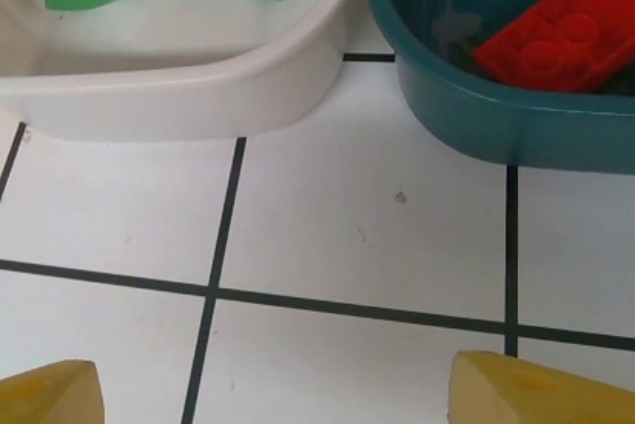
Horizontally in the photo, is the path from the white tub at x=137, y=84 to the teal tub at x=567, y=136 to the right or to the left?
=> right
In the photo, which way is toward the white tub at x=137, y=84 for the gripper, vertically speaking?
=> up
